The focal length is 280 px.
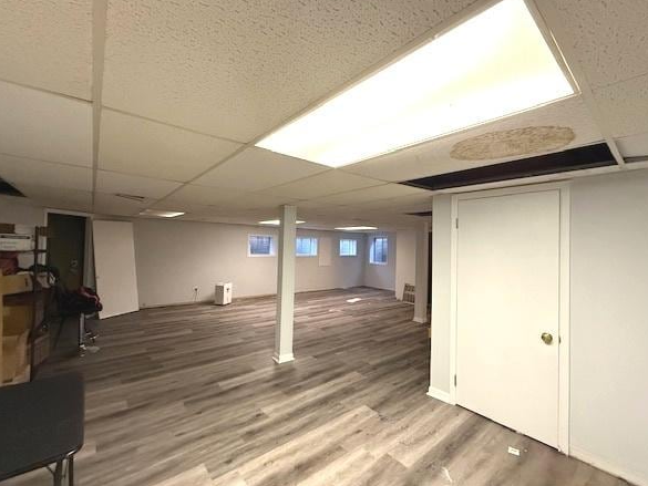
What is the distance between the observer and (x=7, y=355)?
2.50m

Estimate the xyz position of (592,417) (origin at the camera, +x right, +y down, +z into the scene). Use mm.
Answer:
(1971, 1284, 2060)

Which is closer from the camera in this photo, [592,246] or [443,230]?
[592,246]

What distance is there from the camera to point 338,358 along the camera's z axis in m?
3.95

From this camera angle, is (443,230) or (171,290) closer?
(443,230)

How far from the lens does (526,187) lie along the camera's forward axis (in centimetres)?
237

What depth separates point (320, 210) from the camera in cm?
442

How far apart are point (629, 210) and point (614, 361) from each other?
1060 mm

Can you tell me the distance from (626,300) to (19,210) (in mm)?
6784

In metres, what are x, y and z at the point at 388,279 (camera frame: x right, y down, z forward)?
(2.31, 1.30, 10.04)

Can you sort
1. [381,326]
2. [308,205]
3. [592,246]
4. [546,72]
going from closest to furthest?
[546,72]
[592,246]
[308,205]
[381,326]

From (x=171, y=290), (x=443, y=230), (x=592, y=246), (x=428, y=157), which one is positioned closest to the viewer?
(x=428, y=157)

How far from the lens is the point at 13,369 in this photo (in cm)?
257

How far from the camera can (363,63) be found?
33.0 inches

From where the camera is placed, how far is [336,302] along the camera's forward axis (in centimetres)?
772

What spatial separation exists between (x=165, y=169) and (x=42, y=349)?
322 cm

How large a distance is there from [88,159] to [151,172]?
376 mm

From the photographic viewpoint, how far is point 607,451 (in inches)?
78.5

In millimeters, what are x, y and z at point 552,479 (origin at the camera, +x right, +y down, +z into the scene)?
(1559, 1616, 1920)

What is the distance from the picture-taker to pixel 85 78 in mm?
935

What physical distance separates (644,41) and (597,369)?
230cm

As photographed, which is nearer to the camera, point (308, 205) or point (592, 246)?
point (592, 246)

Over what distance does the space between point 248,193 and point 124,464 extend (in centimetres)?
239
